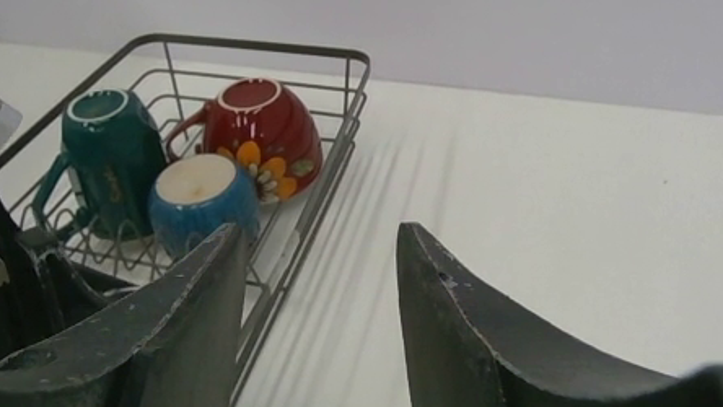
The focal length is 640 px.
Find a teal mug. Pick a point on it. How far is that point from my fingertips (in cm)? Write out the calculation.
Where the fingertips would meet: pixel (319, 235), depth ≈ 14.9 cm
Teal mug: pixel (113, 158), depth ≈ 48.8 cm
Ahead = object depth − fingertip depth = 48.8 − 14.9 = 33.9 cm
Right of the fingertips ≈ -16.6 cm
Down from the fingertips ≈ -1.3 cm
Total distance = √(ahead² + right² + down²) = √(33.9² + (-16.6)² + (-1.3)²) = 37.8 cm
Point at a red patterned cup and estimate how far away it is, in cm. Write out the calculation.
Pixel: (258, 122)
Opposite edges: (201, 109), (319, 164)
Size in the image = √((319 − 201)² + (164 − 109)²) = 130 px
Actual size ≈ 11.4 cm
Depth = focal length × actual size ÷ size in the image = 640 × 11.4 ÷ 130 = 56.1 cm
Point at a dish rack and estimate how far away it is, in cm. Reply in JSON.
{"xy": [279, 249], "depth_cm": 54.5}
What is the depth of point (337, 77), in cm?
76.2
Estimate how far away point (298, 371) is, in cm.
45.1
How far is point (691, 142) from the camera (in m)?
0.62
